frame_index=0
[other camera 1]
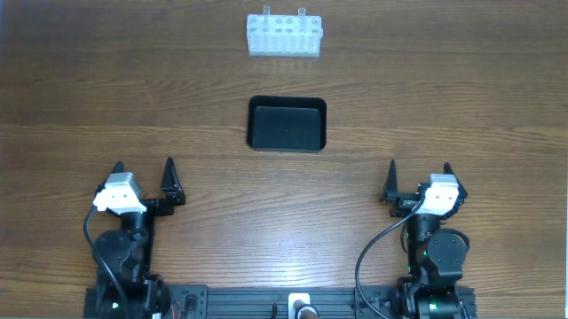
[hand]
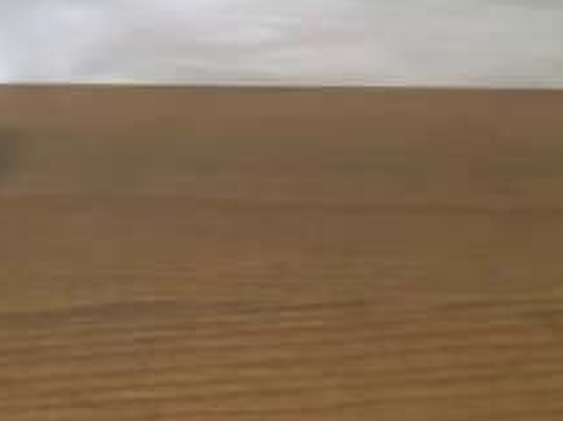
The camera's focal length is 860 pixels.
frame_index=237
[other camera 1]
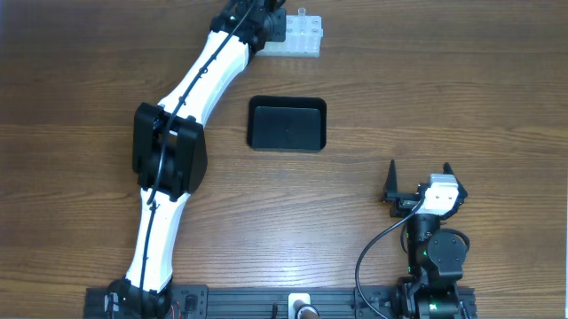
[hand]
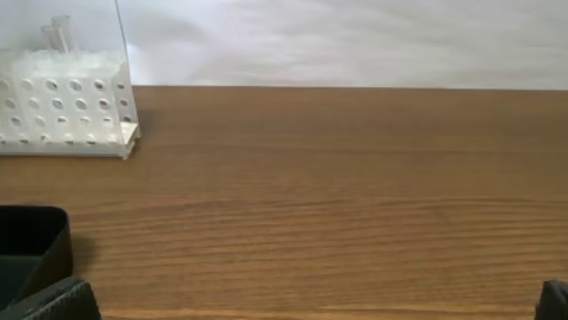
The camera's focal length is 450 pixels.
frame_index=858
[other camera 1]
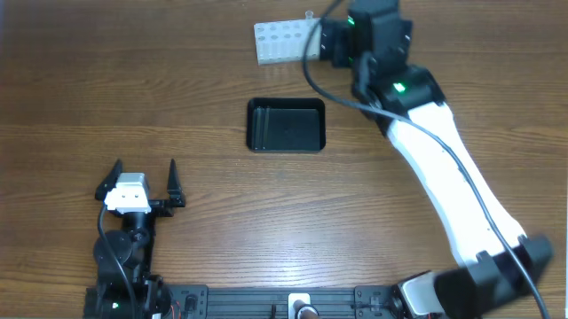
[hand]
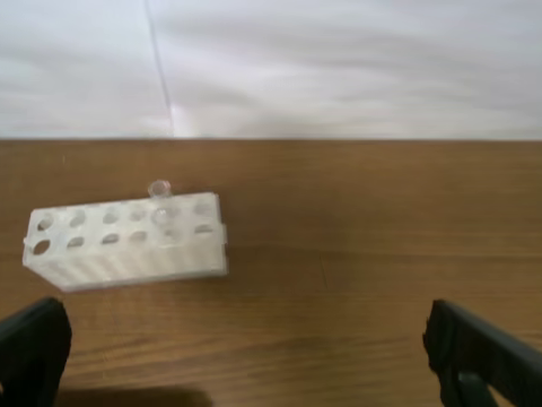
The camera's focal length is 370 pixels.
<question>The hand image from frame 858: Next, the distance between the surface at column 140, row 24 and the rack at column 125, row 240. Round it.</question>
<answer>0.22 m or so.</answer>
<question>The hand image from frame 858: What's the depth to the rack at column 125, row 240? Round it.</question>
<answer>It's about 0.33 m away.</answer>
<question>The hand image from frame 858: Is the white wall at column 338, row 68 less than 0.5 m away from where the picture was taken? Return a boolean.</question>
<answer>true</answer>
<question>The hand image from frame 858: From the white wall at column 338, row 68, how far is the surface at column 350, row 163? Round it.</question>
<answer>Best guess: 0.13 m.</answer>
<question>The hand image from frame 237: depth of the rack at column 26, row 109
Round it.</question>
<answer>That's 0.43 m.</answer>
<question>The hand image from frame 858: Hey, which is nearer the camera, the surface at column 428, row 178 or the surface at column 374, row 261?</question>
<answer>The surface at column 374, row 261, I think.</answer>
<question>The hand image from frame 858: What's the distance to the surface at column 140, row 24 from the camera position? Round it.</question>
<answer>Approximately 0.37 m.</answer>
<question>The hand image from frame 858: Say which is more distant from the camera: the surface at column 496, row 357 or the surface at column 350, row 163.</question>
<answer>The more distant is the surface at column 350, row 163.</answer>
